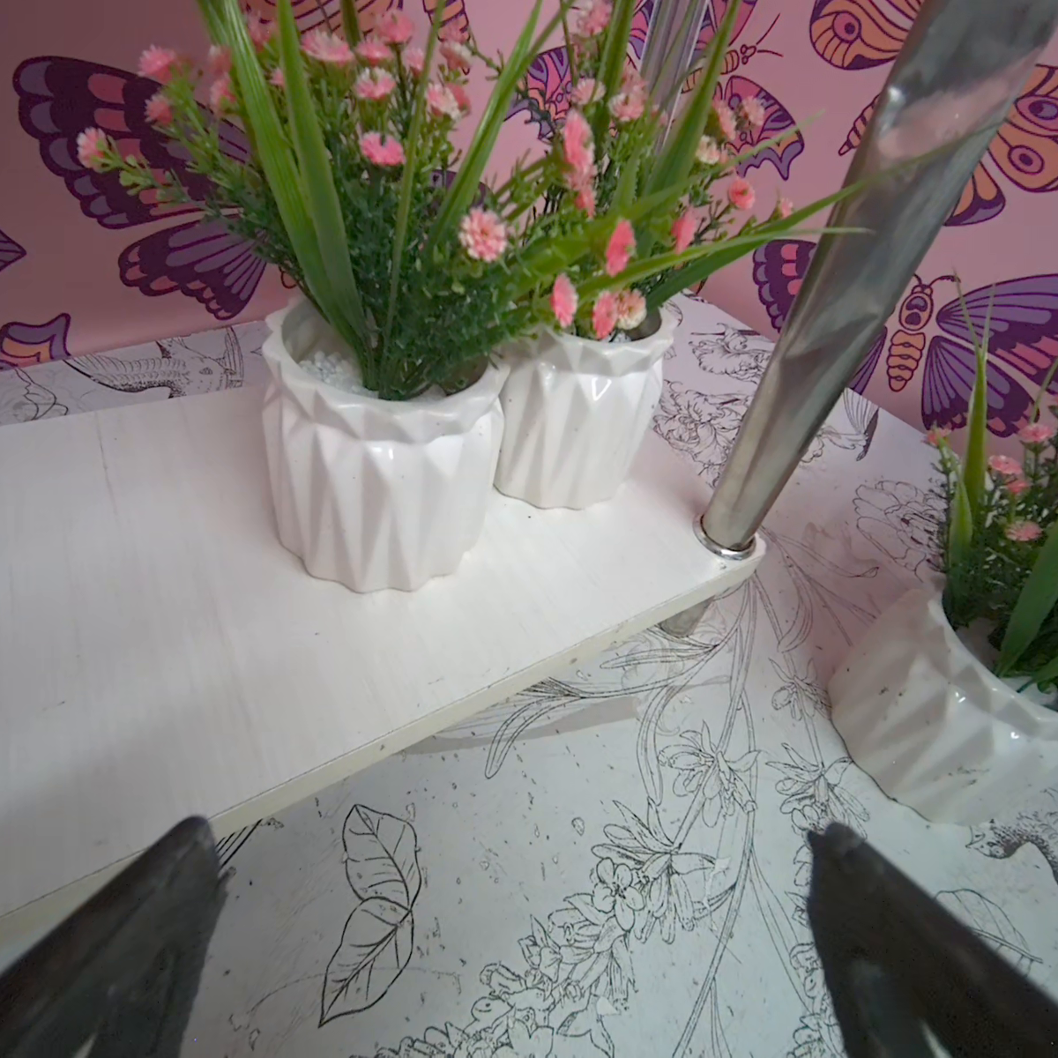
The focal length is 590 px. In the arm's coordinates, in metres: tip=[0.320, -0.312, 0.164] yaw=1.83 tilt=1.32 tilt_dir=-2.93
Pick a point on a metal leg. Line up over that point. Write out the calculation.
Metal leg: pixel (976, 41)
Spot straight below the gripper: (438, 1048)
Error right in the picture ≈ 0.115 m
Error up in the picture ≈ 0.169 m
Picture right, in the arm's axes = (cos(yaw), sin(yaw)) = (cos(1.83), sin(1.83)) = (-0.256, 0.967)
Picture up, in the arm's axes = (-sin(yaw), cos(yaw)) = (-0.967, -0.256)
Move = error right · picture right + error up · picture up = 0.115 · (-0.256, 0.967) + 0.169 · (-0.967, -0.256) = (-0.193, 0.068) m
Goal = tip + move = (0.320, -0.312) + (-0.193, 0.068) = (0.127, -0.244) m
Length of the move = √((-0.193)² + 0.068²) = 0.205 m
Already lined up (within 0.02 m)? 0.205 ≥ 0.02, so no
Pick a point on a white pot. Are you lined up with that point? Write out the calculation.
White pot: pixel (952, 740)
Spot straight below the gripper: (438, 1048)
Error right in the picture ≈ 0.205 m
Error up in the picture ≈ 0.090 m
Picture right, in the arm's axes = (cos(yaw), sin(yaw)) = (cos(1.83), sin(1.83)) = (-0.256, 0.967)
Picture up, in the arm's axes = (-sin(yaw), cos(yaw)) = (-0.967, -0.256)
Move = error right · picture right + error up · picture up = 0.205 · (-0.256, 0.967) + 0.090 · (-0.967, -0.256) = (-0.140, 0.175) m
Goal = tip + move = (0.320, -0.312) + (-0.140, 0.175) = (0.180, -0.137) m
Length of the move = √((-0.140)² + 0.175²) = 0.224 m
Lined up (within 0.02 m)? 0.224 ≥ 0.02, so no
